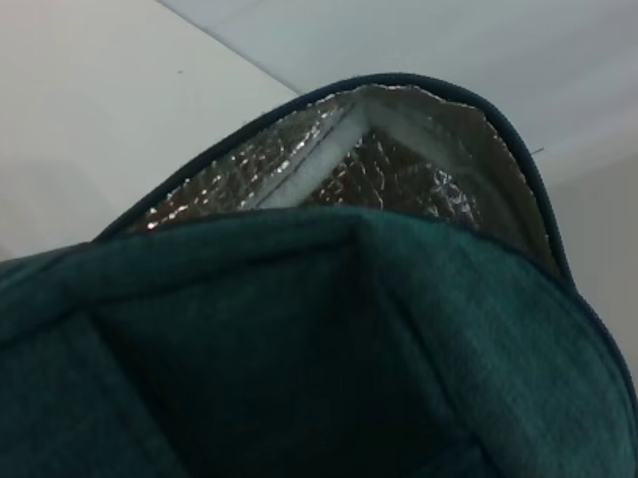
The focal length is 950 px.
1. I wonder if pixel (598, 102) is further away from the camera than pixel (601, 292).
no
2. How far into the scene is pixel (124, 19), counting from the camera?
512 millimeters
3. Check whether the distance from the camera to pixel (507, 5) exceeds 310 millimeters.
yes
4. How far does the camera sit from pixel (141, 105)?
495 millimeters
